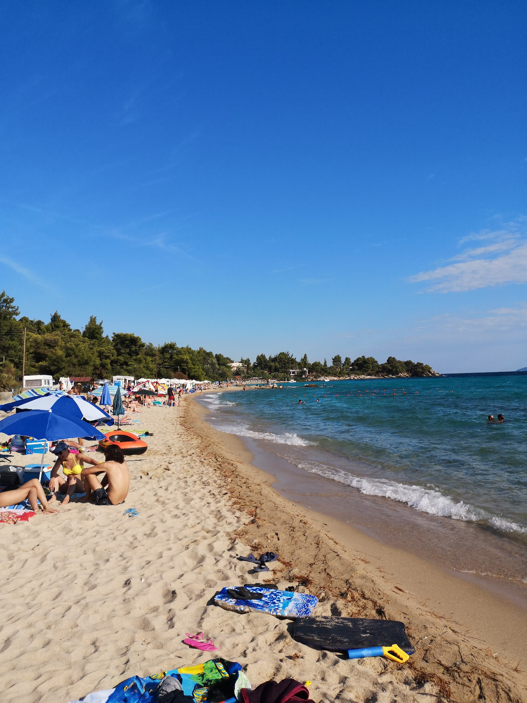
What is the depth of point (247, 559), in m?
5.101
